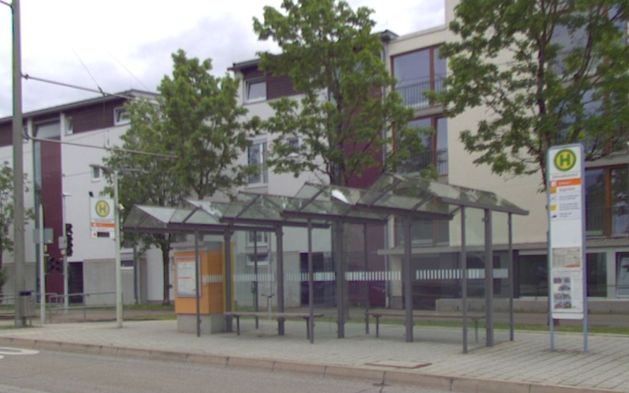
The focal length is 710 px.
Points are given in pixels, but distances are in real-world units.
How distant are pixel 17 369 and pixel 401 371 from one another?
6972 mm

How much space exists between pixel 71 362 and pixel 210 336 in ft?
10.4

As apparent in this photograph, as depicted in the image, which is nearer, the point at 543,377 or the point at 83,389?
the point at 543,377

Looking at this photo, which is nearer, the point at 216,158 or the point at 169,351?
the point at 169,351

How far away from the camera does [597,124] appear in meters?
17.7

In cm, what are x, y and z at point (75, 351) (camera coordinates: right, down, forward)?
(-485, 305, 1378)

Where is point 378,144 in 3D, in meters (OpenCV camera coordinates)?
(2.14, -1.69, 24.86)

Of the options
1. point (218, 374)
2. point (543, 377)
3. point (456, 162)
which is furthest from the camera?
point (456, 162)

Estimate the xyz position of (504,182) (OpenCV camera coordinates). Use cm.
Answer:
(691, -44, 2666)

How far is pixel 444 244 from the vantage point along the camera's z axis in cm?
2810

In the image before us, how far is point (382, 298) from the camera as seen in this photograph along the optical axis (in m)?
29.5

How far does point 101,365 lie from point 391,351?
16.5 feet

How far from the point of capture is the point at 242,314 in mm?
14330

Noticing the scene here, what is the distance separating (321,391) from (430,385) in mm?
1392

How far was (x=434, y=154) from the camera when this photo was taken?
28667 millimetres

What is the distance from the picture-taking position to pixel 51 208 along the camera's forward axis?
130ft

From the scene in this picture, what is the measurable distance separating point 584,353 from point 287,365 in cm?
440

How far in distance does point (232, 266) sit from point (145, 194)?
16.4 metres

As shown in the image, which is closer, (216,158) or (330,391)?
(330,391)

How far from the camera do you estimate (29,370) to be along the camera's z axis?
11.7 meters

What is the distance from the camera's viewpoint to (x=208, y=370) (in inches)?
436

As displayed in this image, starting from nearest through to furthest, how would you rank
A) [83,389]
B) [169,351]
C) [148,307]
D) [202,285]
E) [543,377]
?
[543,377] → [83,389] → [169,351] → [202,285] → [148,307]

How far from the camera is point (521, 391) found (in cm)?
826
